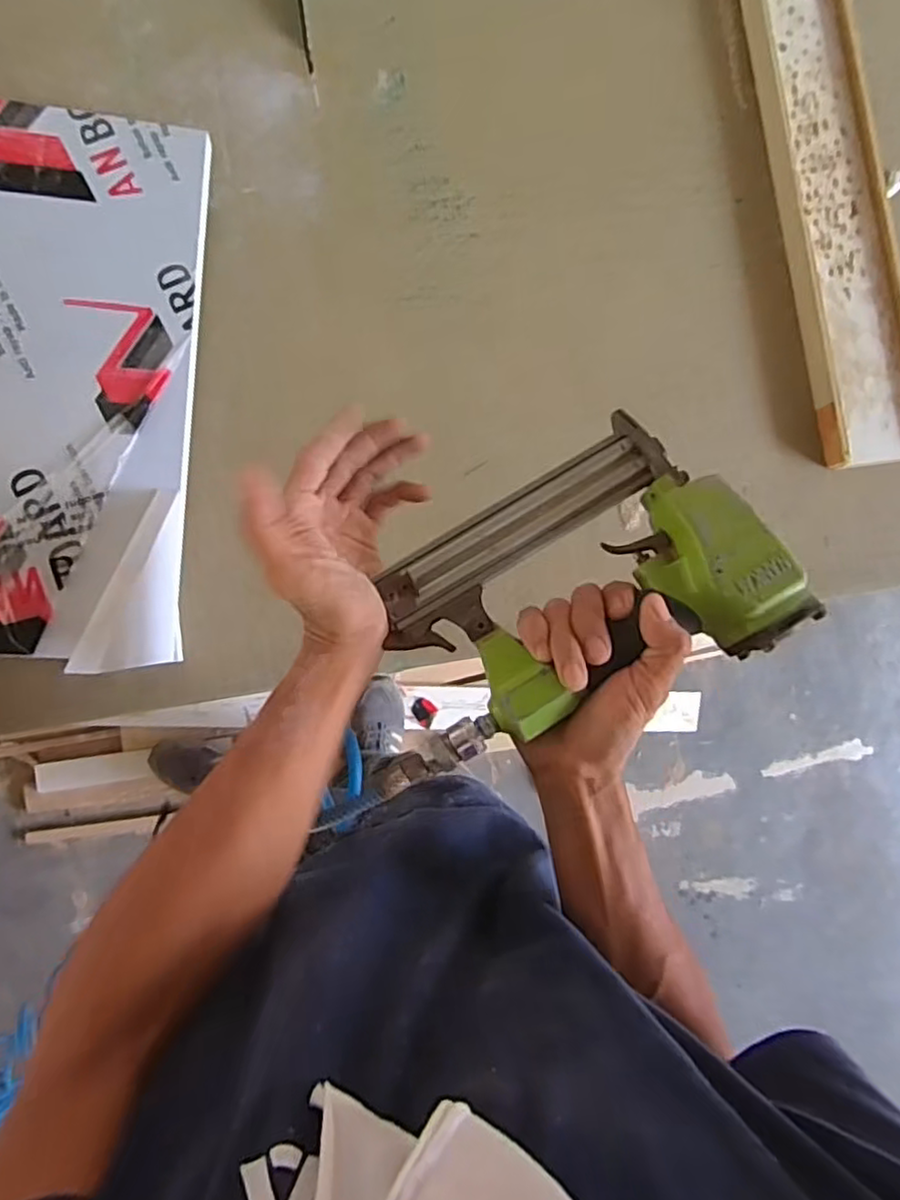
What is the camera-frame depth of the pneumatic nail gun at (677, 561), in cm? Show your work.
Opposite edges: (489, 714), (766, 523)
Physical size across the line of sight ≈ 20.1 cm
Apparent size = √((766 − 489)² + (714 − 523)²) = 336 px
Focal length ≈ 650 px
Distance = focal length × physical size ÷ apparent size = 650 × 20.1 ÷ 336 = 38.9 cm
